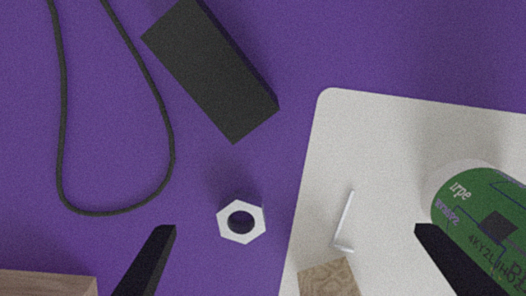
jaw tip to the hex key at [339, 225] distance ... 16 centimetres
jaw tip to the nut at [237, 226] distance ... 15 centimetres
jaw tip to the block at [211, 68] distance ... 10 centimetres
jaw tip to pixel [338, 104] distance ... 13 centimetres
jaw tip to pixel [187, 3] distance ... 12 centimetres
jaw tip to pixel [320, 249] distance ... 17 centimetres
